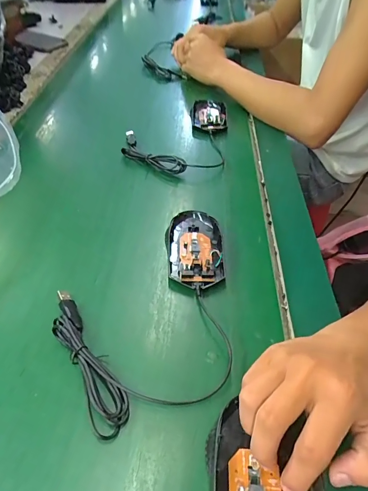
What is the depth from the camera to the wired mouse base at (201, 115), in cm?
55.1
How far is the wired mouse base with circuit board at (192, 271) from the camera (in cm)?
32.2
